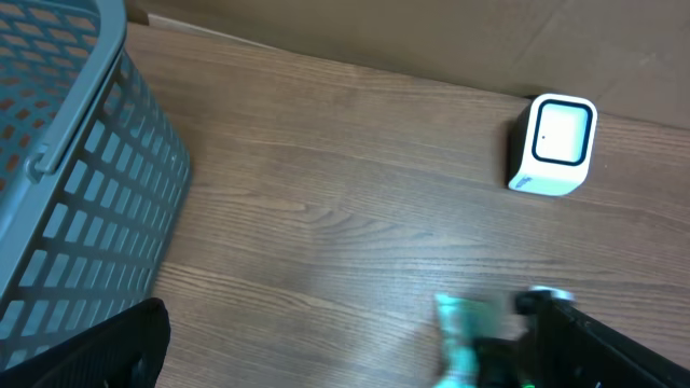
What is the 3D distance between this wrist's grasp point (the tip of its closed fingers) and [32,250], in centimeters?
24.4

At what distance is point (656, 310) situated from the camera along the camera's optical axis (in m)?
0.473

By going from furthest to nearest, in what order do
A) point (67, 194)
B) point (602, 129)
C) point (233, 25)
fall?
point (233, 25)
point (602, 129)
point (67, 194)

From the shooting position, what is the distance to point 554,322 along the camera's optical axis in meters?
0.081

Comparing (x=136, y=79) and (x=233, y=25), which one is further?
(x=233, y=25)

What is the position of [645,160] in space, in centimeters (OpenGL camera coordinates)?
(46.4, 5.6, -54.0)

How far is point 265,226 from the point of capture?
505 millimetres

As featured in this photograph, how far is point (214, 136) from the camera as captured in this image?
54.7 cm

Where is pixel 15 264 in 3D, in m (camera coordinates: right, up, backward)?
(-0.206, -0.043, -0.216)

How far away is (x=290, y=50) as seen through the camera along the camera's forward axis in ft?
1.959

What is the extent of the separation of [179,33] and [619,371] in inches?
28.13

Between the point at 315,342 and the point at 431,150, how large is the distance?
0.325 meters

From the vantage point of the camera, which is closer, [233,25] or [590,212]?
[590,212]

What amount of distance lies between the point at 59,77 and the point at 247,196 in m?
0.321

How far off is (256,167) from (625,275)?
0.554 metres

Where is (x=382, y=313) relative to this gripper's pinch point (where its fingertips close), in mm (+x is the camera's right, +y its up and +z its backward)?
(48, -124, -376)

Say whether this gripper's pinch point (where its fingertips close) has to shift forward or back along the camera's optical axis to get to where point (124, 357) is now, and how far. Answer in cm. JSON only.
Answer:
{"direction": "back", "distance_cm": 1.8}

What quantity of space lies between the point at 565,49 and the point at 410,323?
428 mm

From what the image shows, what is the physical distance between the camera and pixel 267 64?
588 millimetres

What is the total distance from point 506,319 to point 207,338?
39.9 cm

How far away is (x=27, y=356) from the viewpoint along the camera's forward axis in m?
0.265

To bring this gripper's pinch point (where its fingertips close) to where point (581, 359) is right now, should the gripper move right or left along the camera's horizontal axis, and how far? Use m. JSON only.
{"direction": "right", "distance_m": 0.049}

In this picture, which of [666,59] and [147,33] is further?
[147,33]

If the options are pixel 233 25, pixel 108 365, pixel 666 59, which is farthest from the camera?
pixel 233 25

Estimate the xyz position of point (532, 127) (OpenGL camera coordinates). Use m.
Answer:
(0.250, 0.092, -0.470)

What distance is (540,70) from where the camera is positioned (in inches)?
20.32

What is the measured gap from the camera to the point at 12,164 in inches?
19.09
